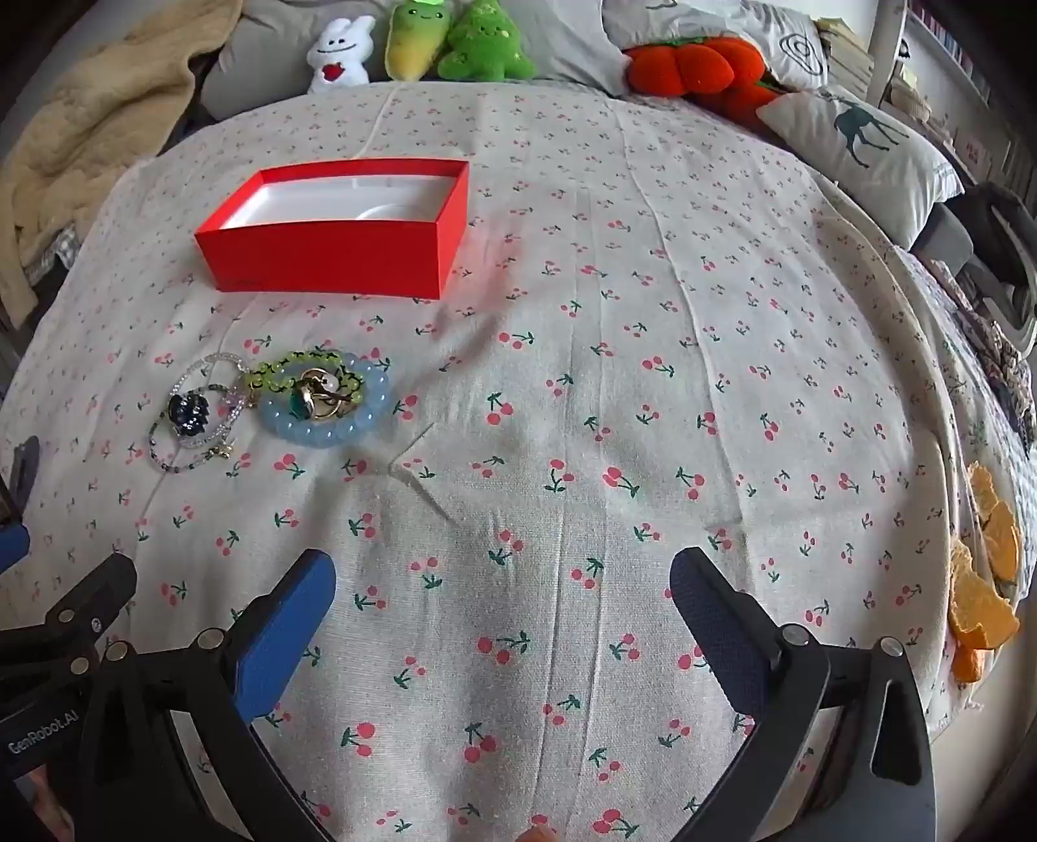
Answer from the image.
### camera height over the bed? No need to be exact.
15 centimetres

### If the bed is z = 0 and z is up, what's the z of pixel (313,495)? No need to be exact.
0 centimetres

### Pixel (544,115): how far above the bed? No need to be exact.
6 centimetres

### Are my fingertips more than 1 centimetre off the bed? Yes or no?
yes

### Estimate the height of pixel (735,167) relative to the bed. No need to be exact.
5 centimetres

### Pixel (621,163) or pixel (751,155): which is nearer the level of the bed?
pixel (621,163)

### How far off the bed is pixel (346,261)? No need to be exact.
3 centimetres

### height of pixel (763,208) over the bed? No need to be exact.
3 centimetres

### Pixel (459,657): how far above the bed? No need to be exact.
0 centimetres

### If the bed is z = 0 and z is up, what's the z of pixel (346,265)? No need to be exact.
3 centimetres

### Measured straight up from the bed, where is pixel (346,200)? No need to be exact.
4 centimetres

